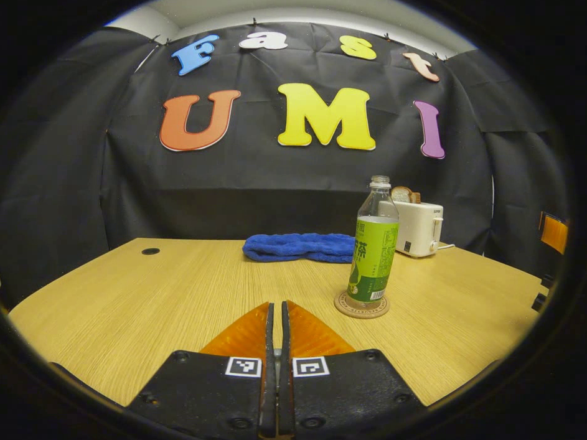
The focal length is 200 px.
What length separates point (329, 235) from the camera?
54.5 cm

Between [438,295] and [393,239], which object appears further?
[438,295]

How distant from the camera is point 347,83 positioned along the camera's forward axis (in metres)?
0.581

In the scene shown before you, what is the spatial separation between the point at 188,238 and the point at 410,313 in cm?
64.9

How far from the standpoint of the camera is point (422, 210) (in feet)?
1.387

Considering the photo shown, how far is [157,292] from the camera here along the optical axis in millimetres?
250

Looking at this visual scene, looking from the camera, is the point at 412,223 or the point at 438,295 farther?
the point at 412,223

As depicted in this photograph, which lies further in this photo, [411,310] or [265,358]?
[411,310]

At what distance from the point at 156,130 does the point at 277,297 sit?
74.0cm

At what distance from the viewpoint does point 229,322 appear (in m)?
0.214

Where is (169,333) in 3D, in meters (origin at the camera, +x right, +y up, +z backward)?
(-0.144, -0.154, -0.164)

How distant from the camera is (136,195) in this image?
0.543 m

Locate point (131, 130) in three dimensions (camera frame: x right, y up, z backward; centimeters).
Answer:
(-60.8, 40.2, -49.4)

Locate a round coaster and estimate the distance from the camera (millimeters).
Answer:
(361, 305), 247 millimeters

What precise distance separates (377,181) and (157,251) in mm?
544

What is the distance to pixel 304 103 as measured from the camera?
23.07 inches

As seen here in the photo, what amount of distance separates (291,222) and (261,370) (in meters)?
0.576

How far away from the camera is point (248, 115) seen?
584 millimetres
